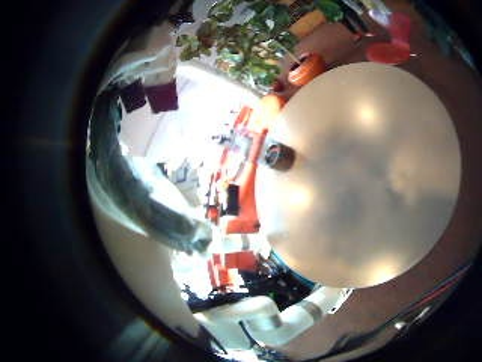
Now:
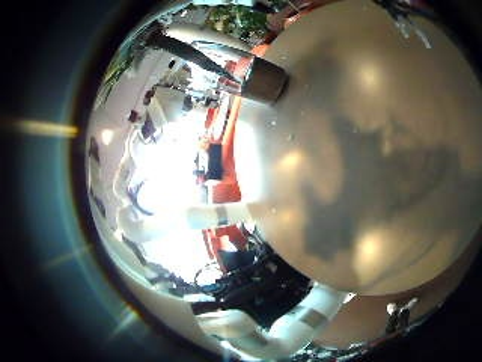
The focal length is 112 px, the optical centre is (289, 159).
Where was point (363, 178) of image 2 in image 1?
[330, 215]
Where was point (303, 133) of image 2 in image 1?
[302, 190]
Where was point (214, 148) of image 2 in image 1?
[232, 188]
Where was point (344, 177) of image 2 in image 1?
[322, 214]
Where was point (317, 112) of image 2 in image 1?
[309, 179]
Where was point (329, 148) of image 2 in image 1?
[315, 200]
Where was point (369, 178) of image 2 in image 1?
[333, 215]
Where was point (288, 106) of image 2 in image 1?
[294, 172]
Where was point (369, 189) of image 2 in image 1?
[333, 220]
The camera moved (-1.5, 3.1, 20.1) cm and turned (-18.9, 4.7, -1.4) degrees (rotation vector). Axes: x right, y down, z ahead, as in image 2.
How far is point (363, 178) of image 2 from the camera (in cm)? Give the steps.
Match in image 1: (330, 215)
Lens distortion: too large to triangulate
Depth ≈ 14.3 cm
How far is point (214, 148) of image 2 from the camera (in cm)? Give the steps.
Match in image 1: (232, 188)
Lens distortion: too large to triangulate
Depth ≈ 100.6 cm
